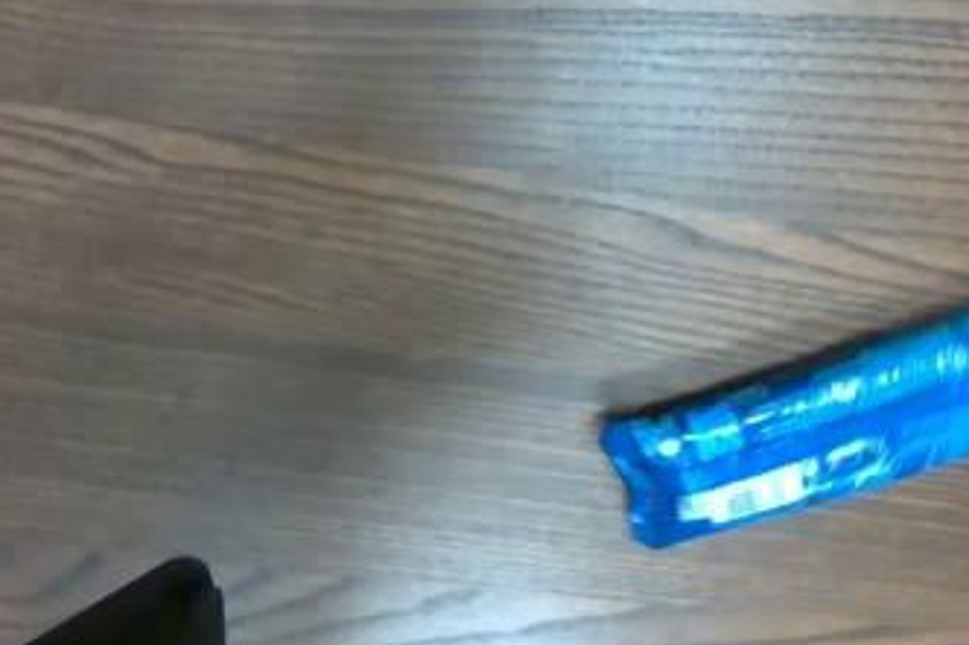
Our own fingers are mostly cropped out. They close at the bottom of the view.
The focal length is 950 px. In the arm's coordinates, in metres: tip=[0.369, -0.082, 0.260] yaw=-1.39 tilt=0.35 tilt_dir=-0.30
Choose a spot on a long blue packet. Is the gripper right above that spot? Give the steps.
Long blue packet: at (839, 424)
Where the gripper would land: (505, 262)
Gap right in the image ≈ 0.129 m
Gap up in the image ≈ -0.063 m
Image right, in the arm's axes = (cos(yaw), sin(yaw)) = (cos(-1.39), sin(-1.39)) = (0.180, -0.984)
Image up, in the arm's axes = (-sin(yaw), cos(yaw)) = (0.984, 0.180)
Move = gap right × image right + gap up × image up = 0.129 × (0.180, -0.984) + (-0.063) × (0.984, 0.180) = (-0.039, -0.138) m
Target = tip + move = (0.369, -0.082) + (-0.039, -0.138) = (0.330, -0.220) m
Length of the move = √((-0.039)² + (-0.138)²) = 0.143 m
Lined up (within 0.02 m)? 0.143 ≥ 0.02, so no
